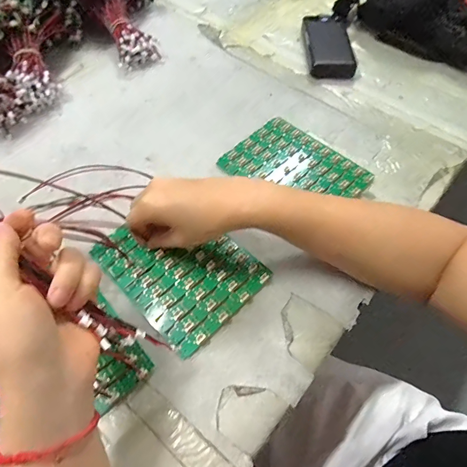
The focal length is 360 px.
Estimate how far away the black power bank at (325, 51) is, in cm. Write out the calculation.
Opposite edges: (328, 16), (328, 78)
True size ≈ 10.5 cm
Apparent size = 78 - 16 = 62 px
Depth = focal length * true size / apparent size = 360 * 10.5 / 62 = 61.0 cm
